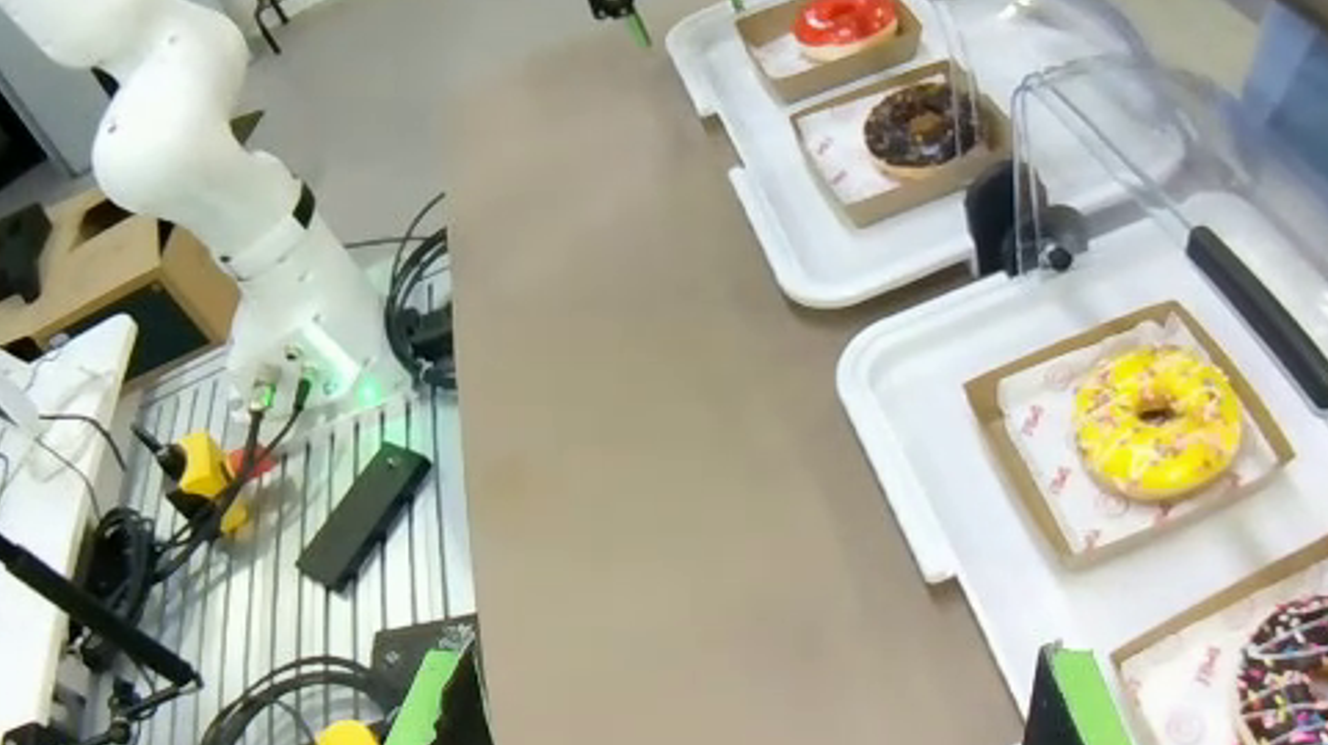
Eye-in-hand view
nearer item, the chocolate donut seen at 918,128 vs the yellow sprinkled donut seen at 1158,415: The yellow sprinkled donut.
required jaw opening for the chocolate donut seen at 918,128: 0.088 meters.
